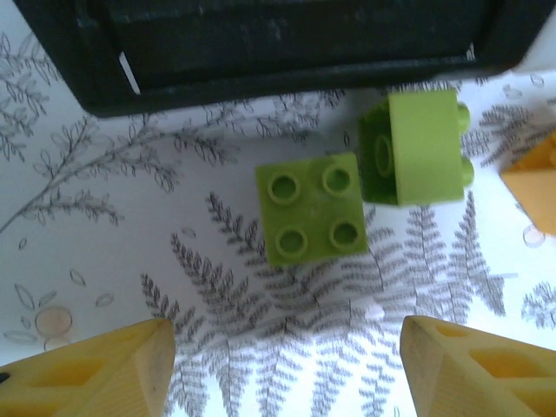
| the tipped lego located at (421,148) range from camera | 9.2 centimetres |
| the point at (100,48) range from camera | 7.2 centimetres |
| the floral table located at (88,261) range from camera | 11.9 centimetres |
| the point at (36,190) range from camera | 11.7 centimetres |
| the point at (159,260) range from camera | 12.1 centimetres |
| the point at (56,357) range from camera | 7.0 centimetres |
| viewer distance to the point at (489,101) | 12.4 centimetres |
